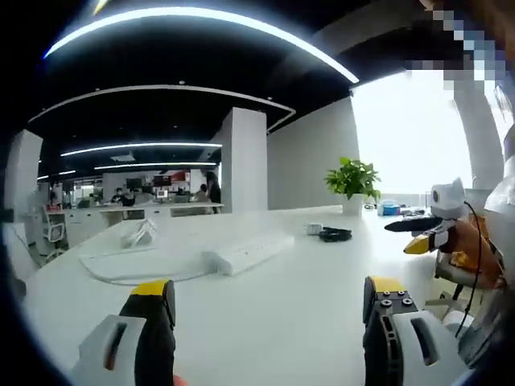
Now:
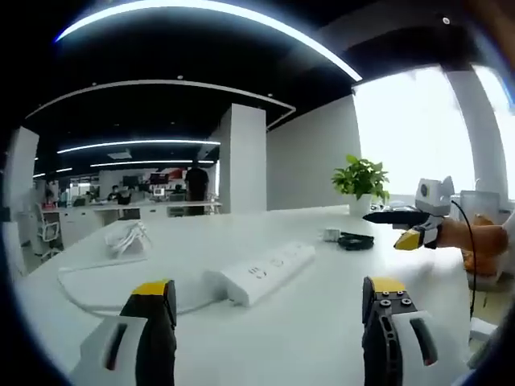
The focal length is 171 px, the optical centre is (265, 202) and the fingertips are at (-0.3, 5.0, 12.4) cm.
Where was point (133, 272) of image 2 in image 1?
[144, 257]
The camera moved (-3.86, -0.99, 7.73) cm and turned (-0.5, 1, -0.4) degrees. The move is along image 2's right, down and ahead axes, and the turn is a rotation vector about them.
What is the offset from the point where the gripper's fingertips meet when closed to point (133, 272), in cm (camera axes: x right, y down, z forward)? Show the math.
In image 1: (144, 257)
Lens distortion: too large to triangulate
Estimated depth ≈ 22.1 cm
Right of the camera ≈ -24.1 cm
Down from the camera ≈ 12.7 cm
Offset = (right, down, depth) - fingertips = (-24.1, 12.7, 22.1) - (-0.3, 5.0, 12.4) = (-23.8, 7.7, 9.7) cm
Is that point where the fingertips would close? no
